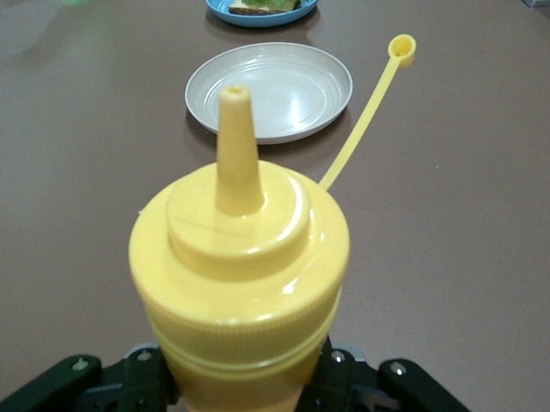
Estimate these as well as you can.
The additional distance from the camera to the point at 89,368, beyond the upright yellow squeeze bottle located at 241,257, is 33 millimeters.
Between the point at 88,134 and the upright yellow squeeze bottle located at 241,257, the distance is 400 millimeters.
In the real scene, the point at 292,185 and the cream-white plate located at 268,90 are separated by 361 millimeters, point to point.
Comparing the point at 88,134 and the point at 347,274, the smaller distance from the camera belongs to the point at 347,274.
